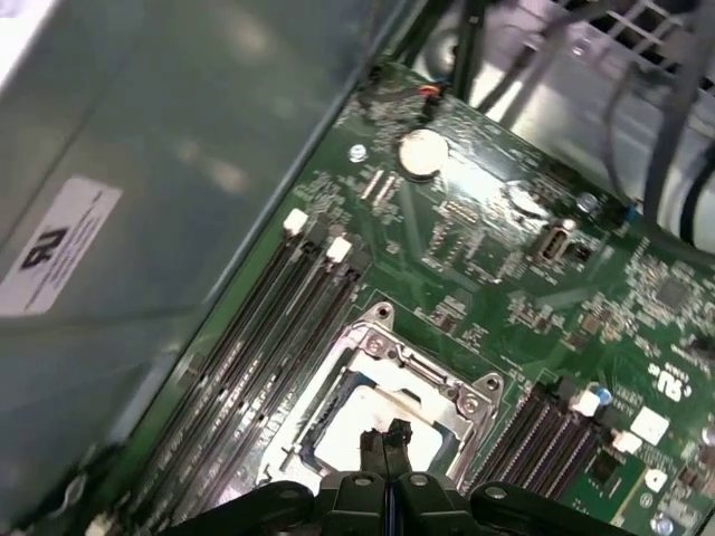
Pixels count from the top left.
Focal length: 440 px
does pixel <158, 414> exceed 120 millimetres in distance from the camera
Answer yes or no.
Yes.
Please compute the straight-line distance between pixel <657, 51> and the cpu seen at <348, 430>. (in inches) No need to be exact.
8 inches.
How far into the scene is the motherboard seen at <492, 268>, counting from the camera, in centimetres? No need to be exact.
19 centimetres.
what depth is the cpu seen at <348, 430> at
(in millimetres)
183 millimetres.
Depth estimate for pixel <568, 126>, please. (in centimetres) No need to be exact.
21 centimetres.
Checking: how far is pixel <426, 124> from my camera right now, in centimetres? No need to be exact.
19 centimetres.
